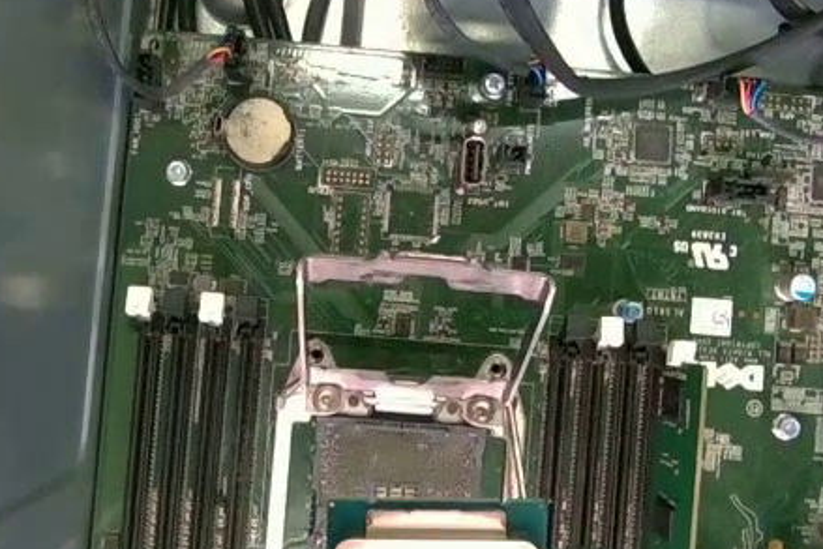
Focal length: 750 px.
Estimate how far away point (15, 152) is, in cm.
16.4
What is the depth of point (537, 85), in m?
0.217
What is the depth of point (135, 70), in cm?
22.1
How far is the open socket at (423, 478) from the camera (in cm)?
22.8
